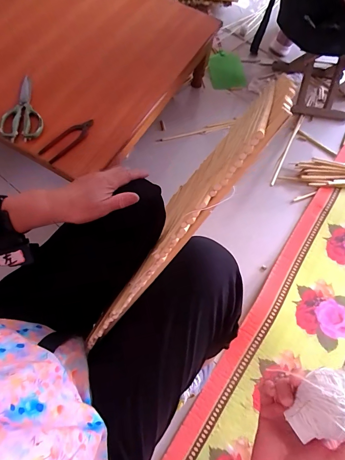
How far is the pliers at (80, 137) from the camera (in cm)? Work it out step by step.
Edge pixels: (38, 154), (92, 119)
Actual size across the view ≈ 16.5 cm
Apparent size = √((92 − 38)² + (154 − 119)²) = 64 px
Focal length ≈ 300 px
Depth = focal length × actual size ÷ apparent size = 300 × 16.5 ÷ 64 = 77.3 cm
